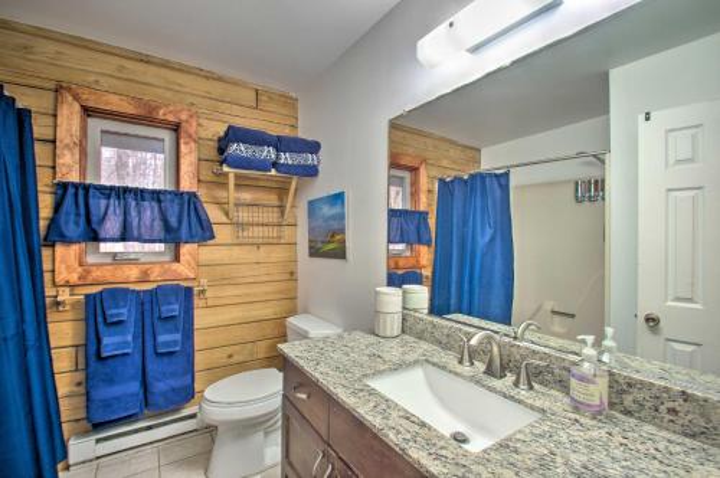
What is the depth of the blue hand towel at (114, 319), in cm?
175.9
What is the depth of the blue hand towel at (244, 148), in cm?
194.1
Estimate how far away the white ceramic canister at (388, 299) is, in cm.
141.4
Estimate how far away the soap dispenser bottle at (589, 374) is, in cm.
79.4
